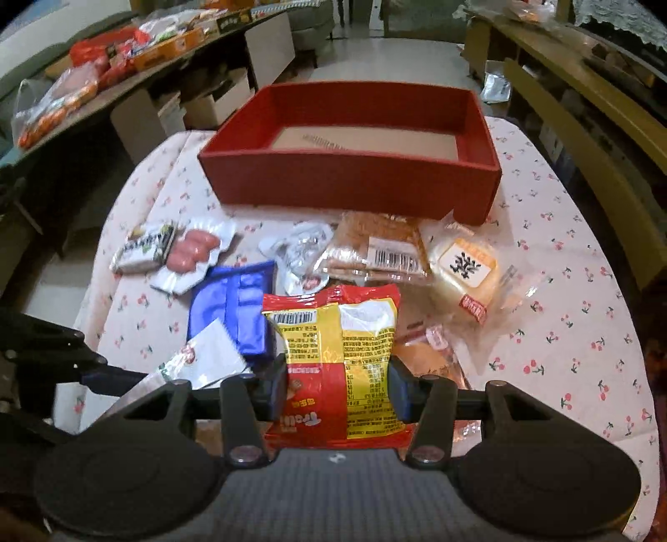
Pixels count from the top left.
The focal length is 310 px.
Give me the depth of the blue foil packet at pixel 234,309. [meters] approx. 0.242 meters
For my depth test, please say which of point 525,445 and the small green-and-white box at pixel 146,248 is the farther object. the small green-and-white box at pixel 146,248
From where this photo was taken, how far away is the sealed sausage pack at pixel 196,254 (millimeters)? approx. 281 millimeters
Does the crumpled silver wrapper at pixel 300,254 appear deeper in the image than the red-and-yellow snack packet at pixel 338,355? yes
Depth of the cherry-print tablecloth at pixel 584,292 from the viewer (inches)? approx. 9.0 inches
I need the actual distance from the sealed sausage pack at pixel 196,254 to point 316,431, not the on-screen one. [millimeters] approx. 223 millimeters
